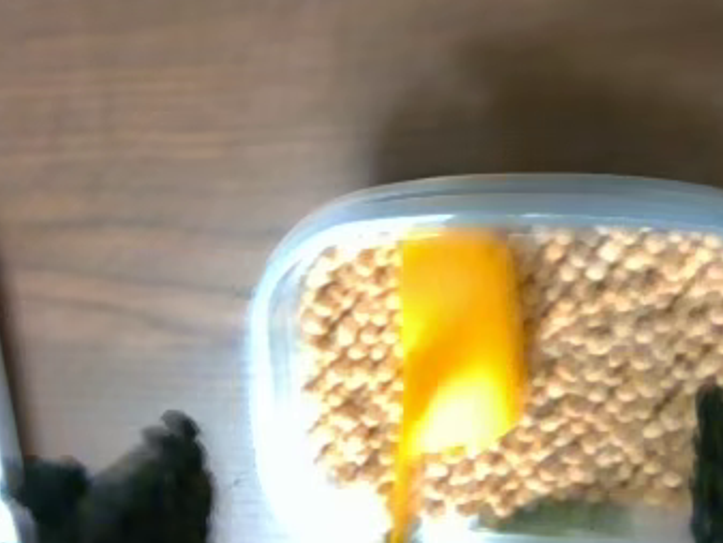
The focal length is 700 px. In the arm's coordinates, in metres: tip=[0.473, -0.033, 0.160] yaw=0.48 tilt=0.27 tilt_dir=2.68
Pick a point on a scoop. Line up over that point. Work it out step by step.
Scoop: pixel (460, 284)
Spot straight below the gripper: (491, 272)
Offset right in the image ≈ -0.008 m
Offset up in the image ≈ -0.003 m
Image right, in the arm's axes = (cos(yaw), sin(yaw)) = (cos(0.48), sin(0.48)) = (0.887, 0.462)
Image up, in the arm's axes = (-sin(yaw), cos(yaw)) = (-0.462, 0.887)
Move = offset right × image right + offset up × image up = -0.008 × (0.887, 0.462) + (-0.003) × (-0.462, 0.887) = (-0.006, -0.006) m
Goal = tip + move = (0.473, -0.033) + (-0.006, -0.006) = (0.467, -0.039) m
Distance to move = √((-0.006)² + (-0.006)²) = 0.008 m
Lined up already (within 0.02 m)? 0.008 < 0.02, so yes
